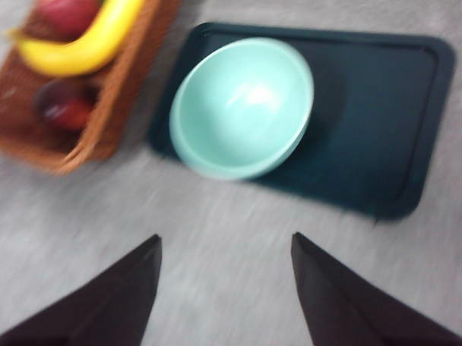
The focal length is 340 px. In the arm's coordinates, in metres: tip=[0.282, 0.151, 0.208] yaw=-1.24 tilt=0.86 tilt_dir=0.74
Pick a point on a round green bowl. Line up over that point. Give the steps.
Round green bowl: at (242, 108)
Where the gripper would land: (319, 280)
Error right in the picture ≈ -0.055 m
Error up in the picture ≈ 0.162 m
Picture right, in the arm's axes = (cos(yaw), sin(yaw)) = (cos(-1.24), sin(-1.24)) = (0.325, -0.946)
Picture up, in the arm's axes = (-sin(yaw), cos(yaw)) = (0.946, 0.325)
Move = error right × picture right + error up × picture up = -0.055 × (0.325, -0.946) + 0.162 × (0.946, 0.325) = (0.135, 0.105) m
Goal = tip + move = (0.282, 0.151) + (0.135, 0.105) = (0.417, 0.256) m
Distance to move = √(0.135² + 0.105²) = 0.171 m
Lined up to begin with (within 0.02 m)? 0.171 ≥ 0.02, so no
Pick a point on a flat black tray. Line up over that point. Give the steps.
Flat black tray: at (387, 118)
Where the gripper would land: (319, 280)
Error right in the picture ≈ 0.069 m
Error up in the picture ≈ 0.128 m
Picture right, in the arm's axes = (cos(yaw), sin(yaw)) = (cos(-1.24), sin(-1.24)) = (0.325, -0.946)
Picture up, in the arm's axes = (-sin(yaw), cos(yaw)) = (0.946, 0.325)
Move = error right × picture right + error up × picture up = 0.069 × (0.325, -0.946) + 0.128 × (0.946, 0.325) = (0.144, -0.024) m
Goal = tip + move = (0.282, 0.151) + (0.144, -0.024) = (0.426, 0.127) m
Distance to move = √(0.144² + (-0.024)²) = 0.146 m
Lined up to begin with (within 0.02 m)? 0.146 ≥ 0.02, so no
